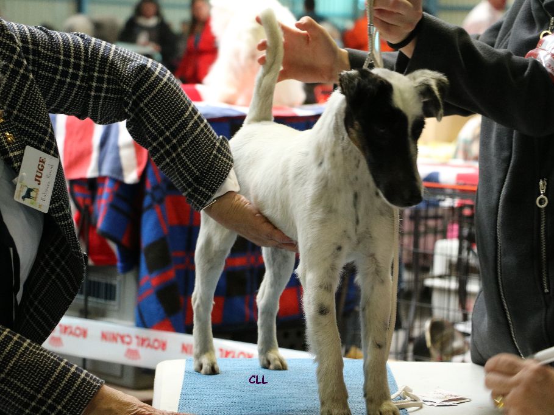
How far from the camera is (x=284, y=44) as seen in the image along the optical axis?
1527 millimetres

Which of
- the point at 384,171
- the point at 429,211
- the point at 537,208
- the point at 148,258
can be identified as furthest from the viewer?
the point at 429,211

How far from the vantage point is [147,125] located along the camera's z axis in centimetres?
133

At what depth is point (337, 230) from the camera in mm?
1216

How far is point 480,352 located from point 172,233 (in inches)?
58.8

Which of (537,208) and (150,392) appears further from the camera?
(150,392)

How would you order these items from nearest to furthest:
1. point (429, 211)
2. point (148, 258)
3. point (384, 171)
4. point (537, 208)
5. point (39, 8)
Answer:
point (384, 171) < point (537, 208) < point (148, 258) < point (429, 211) < point (39, 8)

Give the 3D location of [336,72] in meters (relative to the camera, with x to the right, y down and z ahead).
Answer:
(0.14, -0.31, 1.53)

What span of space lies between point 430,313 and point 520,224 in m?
2.64

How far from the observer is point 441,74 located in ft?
3.83

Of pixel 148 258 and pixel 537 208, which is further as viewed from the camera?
pixel 148 258

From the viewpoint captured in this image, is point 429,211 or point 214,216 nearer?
point 214,216

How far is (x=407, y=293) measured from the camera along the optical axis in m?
4.23

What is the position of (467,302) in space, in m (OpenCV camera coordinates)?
(1.02, 0.51, 3.57)

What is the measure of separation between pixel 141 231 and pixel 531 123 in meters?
1.94

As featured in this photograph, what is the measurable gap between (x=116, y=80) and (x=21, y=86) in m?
0.20

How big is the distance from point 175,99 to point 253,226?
1.00ft

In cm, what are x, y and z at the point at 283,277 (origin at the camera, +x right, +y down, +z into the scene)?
(2, 17, 161)

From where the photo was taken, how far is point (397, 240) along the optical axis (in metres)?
1.26

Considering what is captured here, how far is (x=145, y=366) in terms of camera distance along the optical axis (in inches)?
115

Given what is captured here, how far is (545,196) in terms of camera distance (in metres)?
1.35

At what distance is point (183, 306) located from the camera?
2879 millimetres

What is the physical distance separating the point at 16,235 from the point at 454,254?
8.57 ft
